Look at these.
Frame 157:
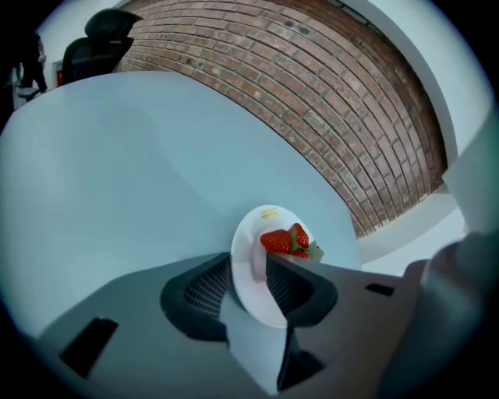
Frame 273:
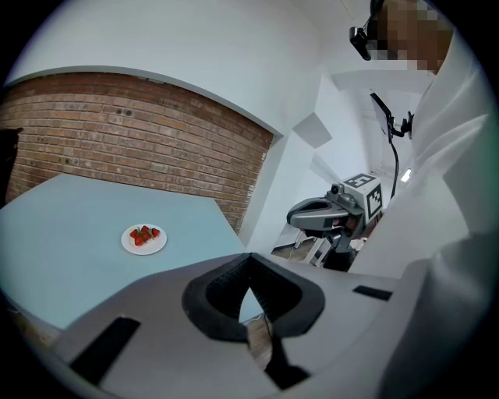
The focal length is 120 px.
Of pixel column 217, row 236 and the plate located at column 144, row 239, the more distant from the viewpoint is pixel column 217, row 236.
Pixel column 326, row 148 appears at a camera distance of 1.245 m.
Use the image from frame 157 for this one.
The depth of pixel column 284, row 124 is 0.449 m.
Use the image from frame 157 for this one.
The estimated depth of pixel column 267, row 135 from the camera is 0.387 m.
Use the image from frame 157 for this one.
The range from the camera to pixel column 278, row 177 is 0.262 m.
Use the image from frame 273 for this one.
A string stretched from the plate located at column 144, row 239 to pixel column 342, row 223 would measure 0.539 m.
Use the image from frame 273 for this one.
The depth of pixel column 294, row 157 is 0.960 m.
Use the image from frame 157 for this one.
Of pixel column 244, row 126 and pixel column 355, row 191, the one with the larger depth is pixel column 355, row 191.
